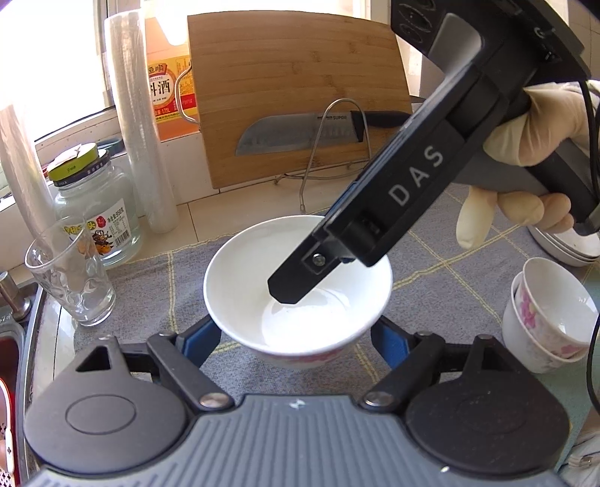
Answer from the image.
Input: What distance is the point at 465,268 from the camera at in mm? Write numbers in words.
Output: two hundred ninety-four millimetres
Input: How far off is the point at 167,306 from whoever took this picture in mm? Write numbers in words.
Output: two hundred fifty-nine millimetres
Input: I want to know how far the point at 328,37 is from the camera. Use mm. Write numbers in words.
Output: three hundred thirty-one millimetres
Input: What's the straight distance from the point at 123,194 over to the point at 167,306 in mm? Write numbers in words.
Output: one hundred fifty-four millimetres
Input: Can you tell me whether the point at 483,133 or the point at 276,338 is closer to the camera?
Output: the point at 483,133
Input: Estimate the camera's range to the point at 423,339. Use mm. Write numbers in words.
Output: ninety-five millimetres
